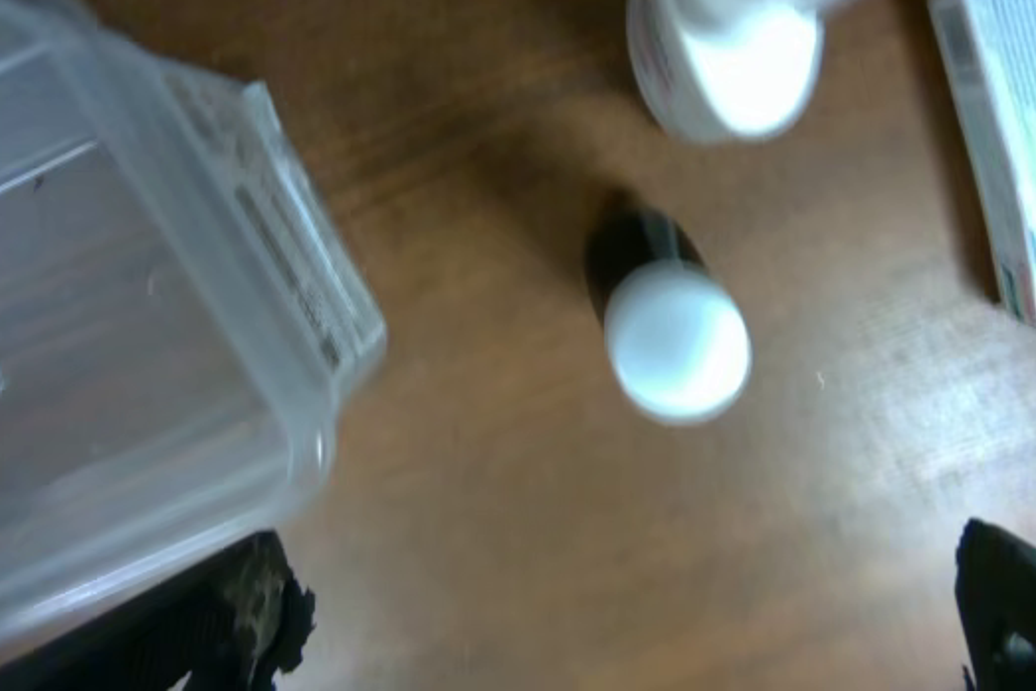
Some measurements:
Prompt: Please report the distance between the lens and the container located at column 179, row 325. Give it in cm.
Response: ~24 cm

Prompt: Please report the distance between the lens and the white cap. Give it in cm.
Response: ~13 cm

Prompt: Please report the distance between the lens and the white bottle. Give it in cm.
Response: ~12 cm

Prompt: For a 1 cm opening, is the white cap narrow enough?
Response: no

